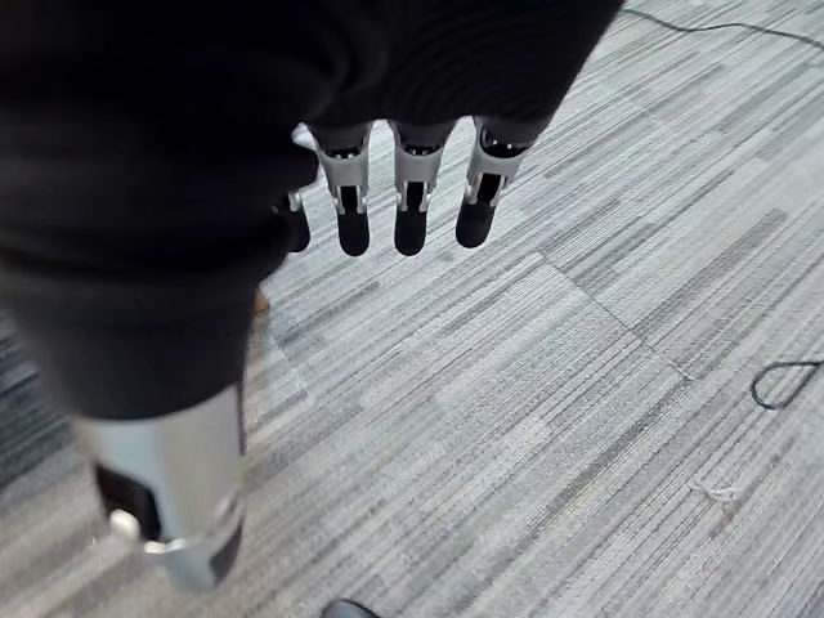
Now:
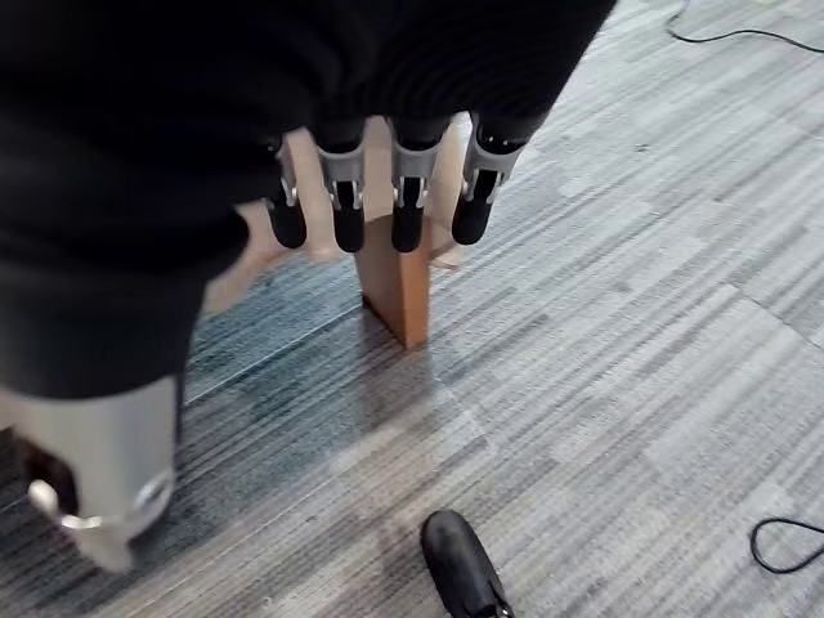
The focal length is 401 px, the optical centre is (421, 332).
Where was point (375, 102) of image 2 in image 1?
on the gripper
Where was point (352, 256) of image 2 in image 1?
hidden
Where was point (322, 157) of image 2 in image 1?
on the gripper
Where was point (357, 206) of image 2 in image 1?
on the gripper
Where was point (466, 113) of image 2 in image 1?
on the gripper
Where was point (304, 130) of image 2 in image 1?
on the gripper
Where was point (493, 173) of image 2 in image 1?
on the gripper
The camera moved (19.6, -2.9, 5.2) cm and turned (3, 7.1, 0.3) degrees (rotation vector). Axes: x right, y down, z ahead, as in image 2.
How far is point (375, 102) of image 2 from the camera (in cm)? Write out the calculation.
Same point in image 1: it moves with the camera, so can't triangulate
Depth: about 7.3 cm
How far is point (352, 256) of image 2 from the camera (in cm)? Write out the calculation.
Same point in image 1: hidden, so can't triangulate
Depth: about 73.6 cm
